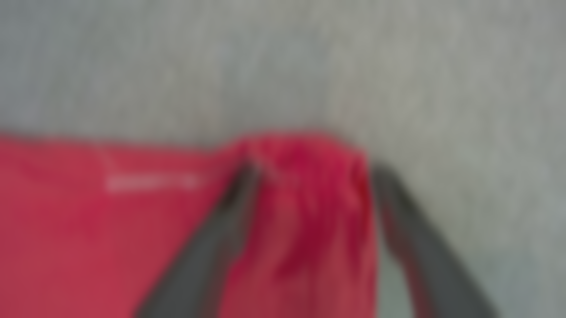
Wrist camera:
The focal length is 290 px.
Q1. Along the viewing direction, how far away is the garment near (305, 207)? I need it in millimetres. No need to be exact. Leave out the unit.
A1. 99

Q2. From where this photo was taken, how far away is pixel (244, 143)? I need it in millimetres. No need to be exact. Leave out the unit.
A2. 96

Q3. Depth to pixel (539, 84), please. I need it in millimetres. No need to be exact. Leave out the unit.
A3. 87

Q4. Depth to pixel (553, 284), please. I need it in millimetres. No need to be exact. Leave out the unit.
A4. 100

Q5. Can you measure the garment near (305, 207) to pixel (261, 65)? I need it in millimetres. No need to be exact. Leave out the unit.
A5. 49

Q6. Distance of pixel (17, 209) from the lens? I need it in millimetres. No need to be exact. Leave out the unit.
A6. 105

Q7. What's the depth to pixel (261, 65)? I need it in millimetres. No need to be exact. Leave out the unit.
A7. 91

